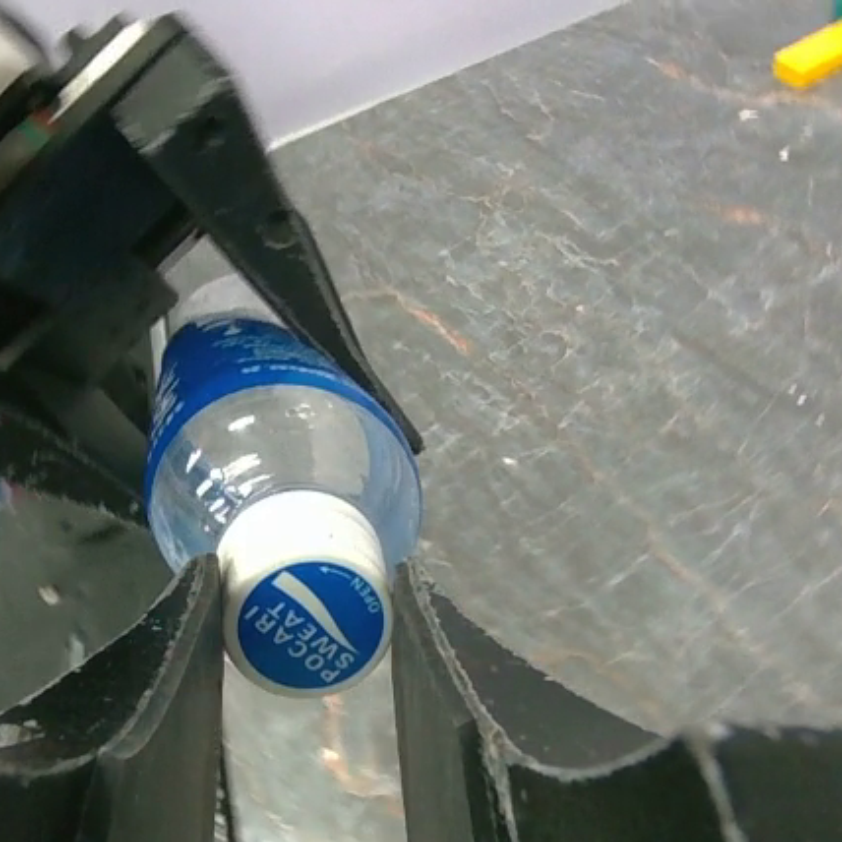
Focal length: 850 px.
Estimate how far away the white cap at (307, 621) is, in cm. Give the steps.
Real size: about 3.5 cm
Edge pixels: (296, 490), (314, 696)
Apparent size = sqrt((314 - 296)^2 + (696 - 490)^2) = 207 px
Depth = focal length * real size / apparent size = 850 * 3.5 / 207 = 14.4 cm
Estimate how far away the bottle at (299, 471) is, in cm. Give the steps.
Real size: about 5.5 cm
Edge pixels: (168, 559), (386, 415)
Apparent size = sqrt((386 - 168)^2 + (559 - 415)^2) = 261 px
Depth = focal length * real size / apparent size = 850 * 5.5 / 261 = 17.9 cm
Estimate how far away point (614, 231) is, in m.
0.483
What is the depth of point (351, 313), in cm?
50.9
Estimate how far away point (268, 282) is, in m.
0.191
